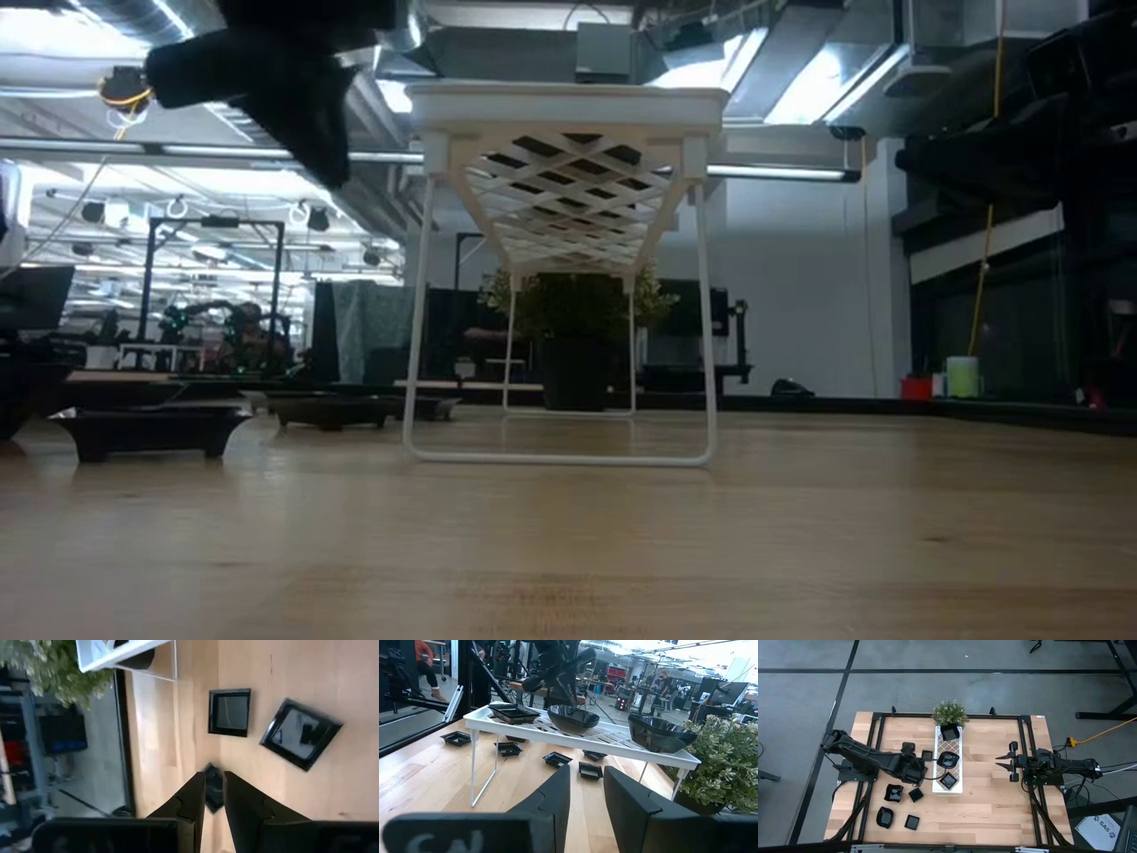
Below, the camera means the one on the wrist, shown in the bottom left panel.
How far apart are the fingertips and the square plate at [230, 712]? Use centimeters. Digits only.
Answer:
18.6
